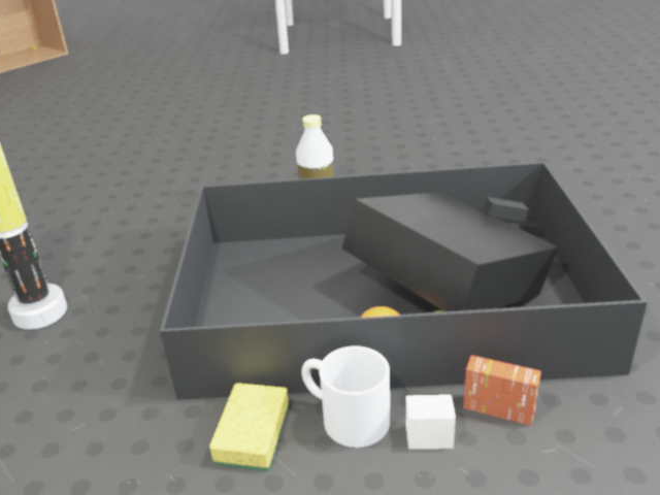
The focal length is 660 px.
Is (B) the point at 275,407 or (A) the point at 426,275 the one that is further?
(A) the point at 426,275

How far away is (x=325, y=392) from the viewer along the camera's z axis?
786mm

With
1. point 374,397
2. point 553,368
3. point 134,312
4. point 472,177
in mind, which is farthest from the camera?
point 472,177

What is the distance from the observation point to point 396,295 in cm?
105.4

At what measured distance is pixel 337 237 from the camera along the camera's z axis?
121.1 cm

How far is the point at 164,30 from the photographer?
2630 millimetres

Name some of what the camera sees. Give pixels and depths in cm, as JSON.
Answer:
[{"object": "can", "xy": [22, 265], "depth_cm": 98.7}, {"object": "mug", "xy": [353, 409], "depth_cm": 77.2}, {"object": "box", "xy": [448, 251], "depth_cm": 88.3}, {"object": "block", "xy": [430, 422], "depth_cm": 77.5}]

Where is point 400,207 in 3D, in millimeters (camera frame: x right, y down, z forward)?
(106, -60, 1003)

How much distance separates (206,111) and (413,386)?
1174 mm

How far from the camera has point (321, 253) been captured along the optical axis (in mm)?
1170

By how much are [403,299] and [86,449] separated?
0.509m

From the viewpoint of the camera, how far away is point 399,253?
3.089ft

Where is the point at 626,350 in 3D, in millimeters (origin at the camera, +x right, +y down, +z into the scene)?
(378, 131, 863)

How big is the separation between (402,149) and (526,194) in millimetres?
407

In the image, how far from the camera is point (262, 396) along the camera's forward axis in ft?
2.756

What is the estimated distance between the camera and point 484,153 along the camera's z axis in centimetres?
148.3

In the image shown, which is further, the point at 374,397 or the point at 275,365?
the point at 275,365

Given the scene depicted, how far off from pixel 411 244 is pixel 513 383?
232mm
